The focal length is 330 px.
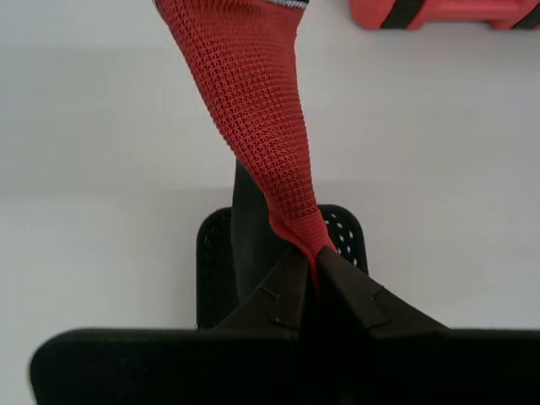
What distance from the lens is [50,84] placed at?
0.330 m

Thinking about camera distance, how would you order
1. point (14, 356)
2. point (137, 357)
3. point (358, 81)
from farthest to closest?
point (358, 81) → point (14, 356) → point (137, 357)

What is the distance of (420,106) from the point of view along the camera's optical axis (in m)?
0.380

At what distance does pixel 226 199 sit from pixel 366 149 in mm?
160

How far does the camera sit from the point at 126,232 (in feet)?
1.006

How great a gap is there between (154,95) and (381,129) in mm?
247

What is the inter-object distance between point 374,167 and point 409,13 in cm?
17.5

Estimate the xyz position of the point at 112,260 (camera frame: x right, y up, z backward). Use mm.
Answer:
(-151, -52, -299)

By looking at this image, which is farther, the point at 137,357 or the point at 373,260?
the point at 373,260

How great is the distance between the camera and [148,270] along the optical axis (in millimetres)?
301

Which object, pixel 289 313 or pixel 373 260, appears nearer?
pixel 289 313

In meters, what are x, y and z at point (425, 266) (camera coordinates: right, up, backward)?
(0.152, -0.065, -0.337)

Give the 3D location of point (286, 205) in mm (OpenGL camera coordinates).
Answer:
(2, -1, -95)

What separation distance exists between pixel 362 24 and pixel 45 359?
0.438 meters

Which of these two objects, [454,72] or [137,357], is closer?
[137,357]

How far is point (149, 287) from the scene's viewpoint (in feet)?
0.977

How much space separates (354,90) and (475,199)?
0.594ft

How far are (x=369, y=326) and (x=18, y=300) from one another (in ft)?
1.100

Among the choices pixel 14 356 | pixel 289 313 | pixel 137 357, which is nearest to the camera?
pixel 137 357

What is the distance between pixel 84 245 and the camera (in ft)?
0.982

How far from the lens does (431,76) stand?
392 mm

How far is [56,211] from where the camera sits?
0.994ft

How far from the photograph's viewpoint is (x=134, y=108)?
33.6 centimetres
